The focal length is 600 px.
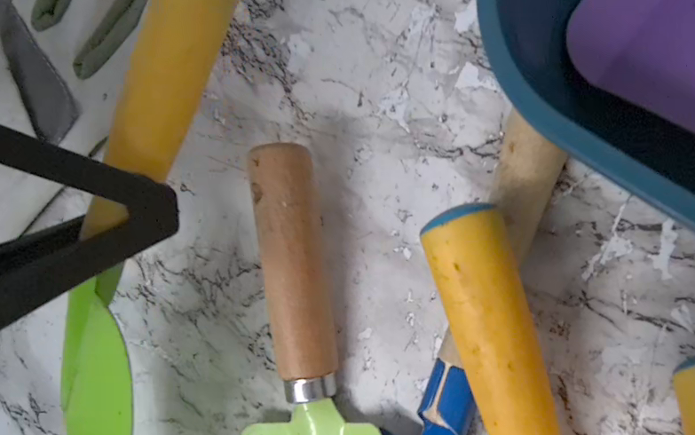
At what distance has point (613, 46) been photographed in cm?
17.8

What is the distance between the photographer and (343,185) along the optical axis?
256 mm

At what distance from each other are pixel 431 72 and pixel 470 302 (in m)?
0.108

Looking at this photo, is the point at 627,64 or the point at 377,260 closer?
the point at 627,64

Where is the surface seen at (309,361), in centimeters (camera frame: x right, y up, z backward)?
(-1.2, -5.0, -22.4)

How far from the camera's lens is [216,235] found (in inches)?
11.57

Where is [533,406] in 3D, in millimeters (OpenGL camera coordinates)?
(53, -50, -159)

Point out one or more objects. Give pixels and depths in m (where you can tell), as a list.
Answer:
- green-bladed shovel [98, 412]
- wooden-handled trowel [295, 264]: 0.226 m

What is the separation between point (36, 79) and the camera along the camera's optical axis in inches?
14.60

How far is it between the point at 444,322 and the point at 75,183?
119 mm

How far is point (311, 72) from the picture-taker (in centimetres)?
28.0

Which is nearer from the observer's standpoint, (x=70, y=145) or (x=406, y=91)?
(x=406, y=91)

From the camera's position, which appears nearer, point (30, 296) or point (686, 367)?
point (686, 367)

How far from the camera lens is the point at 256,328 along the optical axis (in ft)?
0.880

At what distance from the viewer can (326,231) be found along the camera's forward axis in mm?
257

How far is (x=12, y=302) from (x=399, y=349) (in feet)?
0.381

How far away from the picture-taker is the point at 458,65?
0.235 metres

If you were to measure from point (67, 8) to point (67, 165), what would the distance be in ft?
0.657
